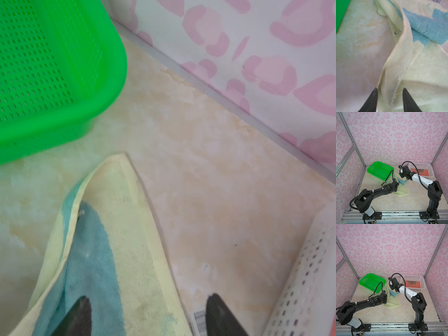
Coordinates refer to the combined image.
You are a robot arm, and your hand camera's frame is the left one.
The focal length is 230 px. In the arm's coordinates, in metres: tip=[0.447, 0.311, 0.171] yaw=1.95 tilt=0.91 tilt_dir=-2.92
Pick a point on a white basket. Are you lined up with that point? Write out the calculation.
White basket: pixel (316, 256)
Spot straight below the gripper: (115, 296)
Gap right in the picture ≈ 0.203 m
Gap up in the picture ≈ 0.033 m
Picture right, in the arm's axes = (cos(yaw), sin(yaw)) = (cos(1.95), sin(1.95)) = (-0.370, 0.929)
Picture up, in the arm's axes = (-sin(yaw), cos(yaw)) = (-0.929, -0.370)
Move = gap right × picture right + gap up × picture up = 0.203 × (-0.370, 0.929) + 0.033 × (-0.929, -0.370) = (-0.106, 0.176) m
Target = tip + move = (0.447, 0.311) + (-0.106, 0.176) = (0.341, 0.487) m
Length of the move = √((-0.106)² + 0.176²) = 0.205 m
Lined up (within 0.02 m)? 0.205 ≥ 0.02, so no
